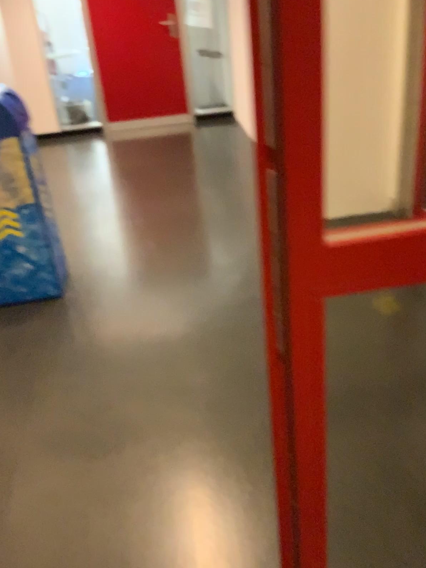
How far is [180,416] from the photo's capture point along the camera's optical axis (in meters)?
2.22

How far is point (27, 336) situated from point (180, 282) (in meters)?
0.84

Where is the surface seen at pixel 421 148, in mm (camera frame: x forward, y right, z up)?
(3208, 1162, 755)

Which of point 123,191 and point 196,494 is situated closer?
point 196,494

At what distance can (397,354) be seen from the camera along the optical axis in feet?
8.06

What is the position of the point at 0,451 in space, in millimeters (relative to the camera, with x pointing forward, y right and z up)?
(2144, -783, -618)

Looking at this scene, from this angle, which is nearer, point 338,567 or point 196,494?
point 338,567

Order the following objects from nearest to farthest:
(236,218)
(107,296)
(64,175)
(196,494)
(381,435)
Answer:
(196,494), (381,435), (107,296), (236,218), (64,175)

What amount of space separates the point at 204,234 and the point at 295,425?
2.73m

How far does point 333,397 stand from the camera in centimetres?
224

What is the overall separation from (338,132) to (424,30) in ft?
2.37

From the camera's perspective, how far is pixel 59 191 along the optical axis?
15.2 feet

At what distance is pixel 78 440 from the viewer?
2152 millimetres

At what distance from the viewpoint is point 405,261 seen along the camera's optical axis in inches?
35.2

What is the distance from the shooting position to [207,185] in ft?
15.3

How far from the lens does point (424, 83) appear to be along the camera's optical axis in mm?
3064

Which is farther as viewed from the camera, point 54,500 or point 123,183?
point 123,183

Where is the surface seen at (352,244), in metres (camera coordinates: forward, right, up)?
(0.90, 0.22, 0.06)

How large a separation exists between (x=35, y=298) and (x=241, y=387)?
1385mm

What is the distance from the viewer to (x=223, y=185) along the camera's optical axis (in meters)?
4.66

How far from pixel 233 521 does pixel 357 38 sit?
275 centimetres

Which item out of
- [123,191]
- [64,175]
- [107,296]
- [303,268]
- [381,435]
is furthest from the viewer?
[64,175]

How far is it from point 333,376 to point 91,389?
1003 millimetres
